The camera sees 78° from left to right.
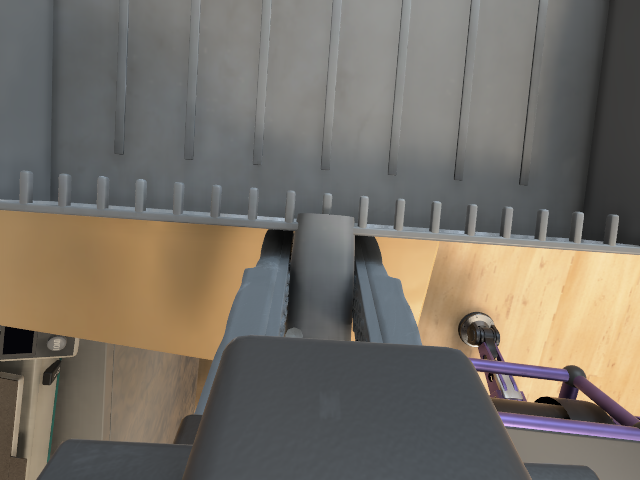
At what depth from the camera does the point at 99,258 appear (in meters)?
0.226

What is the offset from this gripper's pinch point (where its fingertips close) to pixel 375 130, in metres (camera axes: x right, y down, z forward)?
(0.024, -0.052, 0.008)

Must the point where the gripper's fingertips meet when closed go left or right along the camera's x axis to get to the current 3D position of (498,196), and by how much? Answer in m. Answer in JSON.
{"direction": "right", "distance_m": 0.081}

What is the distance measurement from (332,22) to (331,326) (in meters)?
0.129

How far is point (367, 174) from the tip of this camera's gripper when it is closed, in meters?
0.040

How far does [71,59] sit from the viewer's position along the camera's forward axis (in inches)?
6.68

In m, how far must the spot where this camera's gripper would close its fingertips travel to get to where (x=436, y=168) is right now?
0.064

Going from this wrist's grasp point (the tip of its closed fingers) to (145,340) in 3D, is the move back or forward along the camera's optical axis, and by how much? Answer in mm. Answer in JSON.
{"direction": "forward", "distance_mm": 67}

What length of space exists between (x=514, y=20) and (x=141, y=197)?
0.171m

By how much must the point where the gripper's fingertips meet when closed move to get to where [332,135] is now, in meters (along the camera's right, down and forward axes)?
(0.005, -0.049, 0.007)

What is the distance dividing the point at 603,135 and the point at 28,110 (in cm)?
23.9

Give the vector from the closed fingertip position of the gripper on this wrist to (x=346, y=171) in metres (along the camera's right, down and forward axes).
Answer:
(0.012, -0.034, 0.009)

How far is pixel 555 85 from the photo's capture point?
0.581 ft

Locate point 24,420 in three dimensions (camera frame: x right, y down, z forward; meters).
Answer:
(-0.315, 0.192, 0.423)

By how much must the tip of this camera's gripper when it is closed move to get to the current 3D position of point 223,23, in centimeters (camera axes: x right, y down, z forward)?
(-4.2, -9.6, 0.2)

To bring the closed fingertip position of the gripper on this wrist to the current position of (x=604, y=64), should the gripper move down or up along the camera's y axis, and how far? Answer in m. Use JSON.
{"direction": "up", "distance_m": 0.080}

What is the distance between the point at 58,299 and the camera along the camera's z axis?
230 millimetres

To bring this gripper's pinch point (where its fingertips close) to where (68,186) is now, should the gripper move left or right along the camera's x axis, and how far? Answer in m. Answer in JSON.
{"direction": "left", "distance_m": 0.083}

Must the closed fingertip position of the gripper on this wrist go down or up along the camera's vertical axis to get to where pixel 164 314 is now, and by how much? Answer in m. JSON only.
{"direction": "down", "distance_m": 0.041}

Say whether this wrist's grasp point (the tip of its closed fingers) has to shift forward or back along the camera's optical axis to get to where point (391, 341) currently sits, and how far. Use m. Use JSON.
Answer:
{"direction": "back", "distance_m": 0.068}
